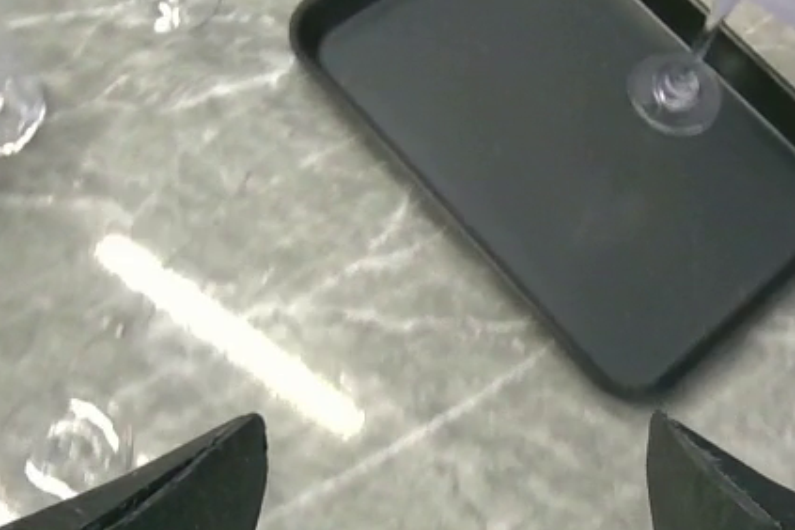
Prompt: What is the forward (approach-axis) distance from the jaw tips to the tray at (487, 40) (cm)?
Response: 39.8

